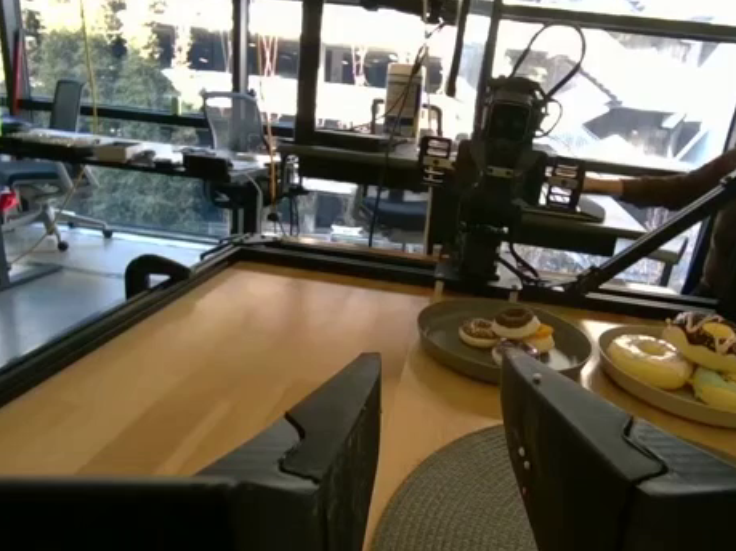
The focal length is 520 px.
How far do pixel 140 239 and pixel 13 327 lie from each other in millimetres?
1327

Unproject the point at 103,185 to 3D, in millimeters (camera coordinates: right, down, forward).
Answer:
(-1846, -633, 3744)

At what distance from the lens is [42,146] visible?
2397 mm

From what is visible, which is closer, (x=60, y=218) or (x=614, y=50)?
(x=614, y=50)

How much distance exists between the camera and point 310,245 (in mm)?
877

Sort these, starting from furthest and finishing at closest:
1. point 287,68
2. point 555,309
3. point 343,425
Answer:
point 287,68
point 555,309
point 343,425

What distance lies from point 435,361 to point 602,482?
1.593 feet

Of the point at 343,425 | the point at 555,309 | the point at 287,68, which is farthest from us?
the point at 287,68

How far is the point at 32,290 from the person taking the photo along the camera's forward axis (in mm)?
3238

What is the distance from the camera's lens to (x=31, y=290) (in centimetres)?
323.6

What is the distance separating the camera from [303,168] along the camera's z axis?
1286 mm

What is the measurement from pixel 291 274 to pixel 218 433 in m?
0.40

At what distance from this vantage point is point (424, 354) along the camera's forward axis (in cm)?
56.1

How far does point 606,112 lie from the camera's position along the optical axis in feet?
9.26

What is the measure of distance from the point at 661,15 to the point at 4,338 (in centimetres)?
373.5

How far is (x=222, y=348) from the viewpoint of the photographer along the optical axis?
53.9cm

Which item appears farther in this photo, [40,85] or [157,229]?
[157,229]

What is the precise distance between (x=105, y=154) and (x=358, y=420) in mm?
2584

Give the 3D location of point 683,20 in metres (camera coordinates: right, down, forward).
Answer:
(1.674, -1.357, 2.650)

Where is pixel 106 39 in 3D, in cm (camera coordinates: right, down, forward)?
(-155.8, -141.4, 320.1)

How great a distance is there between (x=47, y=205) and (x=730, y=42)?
14.435ft

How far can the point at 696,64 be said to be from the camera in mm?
2699
